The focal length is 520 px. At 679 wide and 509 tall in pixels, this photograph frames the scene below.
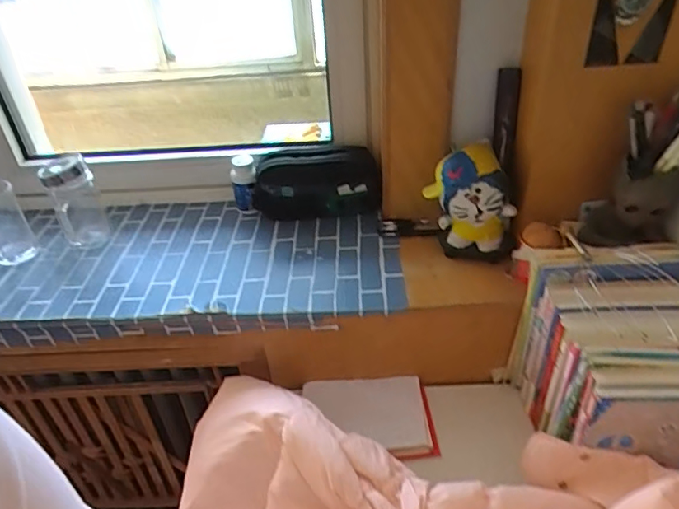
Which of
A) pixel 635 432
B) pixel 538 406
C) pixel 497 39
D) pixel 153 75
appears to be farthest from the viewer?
pixel 153 75

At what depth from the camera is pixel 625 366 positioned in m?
0.595

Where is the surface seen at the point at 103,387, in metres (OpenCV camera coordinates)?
(-0.404, 0.228, 0.888)

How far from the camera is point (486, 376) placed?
33.34 inches

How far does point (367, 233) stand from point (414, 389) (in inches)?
11.08

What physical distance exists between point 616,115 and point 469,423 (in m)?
0.530

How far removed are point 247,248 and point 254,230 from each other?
0.176ft

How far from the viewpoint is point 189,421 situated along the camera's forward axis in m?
0.942

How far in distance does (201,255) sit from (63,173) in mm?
245

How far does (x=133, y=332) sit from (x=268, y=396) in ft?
0.775

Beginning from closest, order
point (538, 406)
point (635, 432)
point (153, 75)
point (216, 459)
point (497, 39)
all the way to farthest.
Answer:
point (635, 432) → point (216, 459) → point (538, 406) → point (497, 39) → point (153, 75)

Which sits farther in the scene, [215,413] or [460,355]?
[460,355]

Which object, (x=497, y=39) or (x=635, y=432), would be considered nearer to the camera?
(x=635, y=432)

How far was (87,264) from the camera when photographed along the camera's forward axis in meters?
0.869

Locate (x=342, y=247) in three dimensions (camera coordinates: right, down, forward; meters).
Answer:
(0.005, -0.012, 0.896)

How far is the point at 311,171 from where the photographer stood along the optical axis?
880 mm

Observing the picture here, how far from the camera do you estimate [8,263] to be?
0.848 m

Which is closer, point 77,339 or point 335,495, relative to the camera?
point 335,495

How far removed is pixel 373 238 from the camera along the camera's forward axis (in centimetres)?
91.1

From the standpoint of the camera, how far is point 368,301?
0.792 metres

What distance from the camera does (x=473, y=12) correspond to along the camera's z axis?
78.2 cm

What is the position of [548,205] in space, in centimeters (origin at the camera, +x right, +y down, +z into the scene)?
(31.9, -7.5, 79.1)

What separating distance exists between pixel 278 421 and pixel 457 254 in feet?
1.266
